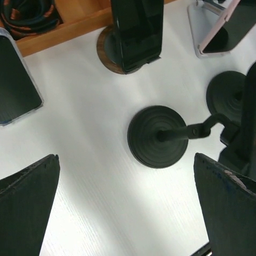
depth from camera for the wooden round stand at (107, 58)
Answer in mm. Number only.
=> 403
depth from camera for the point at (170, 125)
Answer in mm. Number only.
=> 417
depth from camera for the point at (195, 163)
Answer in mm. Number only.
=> 144
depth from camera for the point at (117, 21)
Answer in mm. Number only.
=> 297
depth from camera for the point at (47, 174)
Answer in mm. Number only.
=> 125
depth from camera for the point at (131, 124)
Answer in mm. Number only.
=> 406
